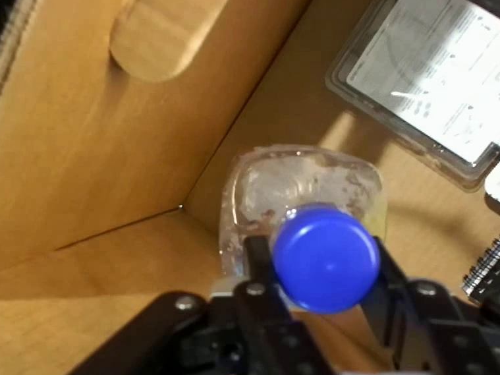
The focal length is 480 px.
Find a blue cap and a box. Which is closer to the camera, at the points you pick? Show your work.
Blue cap: at (327, 259), depth: about 13.9 cm
Box: at (72, 229), depth: about 24.8 cm
Depths: 13.9 < 24.8
Answer: blue cap
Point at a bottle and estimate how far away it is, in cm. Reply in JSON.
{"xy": [303, 192], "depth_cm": 17.2}
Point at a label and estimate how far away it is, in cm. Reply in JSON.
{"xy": [450, 67], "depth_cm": 31.5}
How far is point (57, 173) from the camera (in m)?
0.202
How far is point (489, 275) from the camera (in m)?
0.329
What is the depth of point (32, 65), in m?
0.151
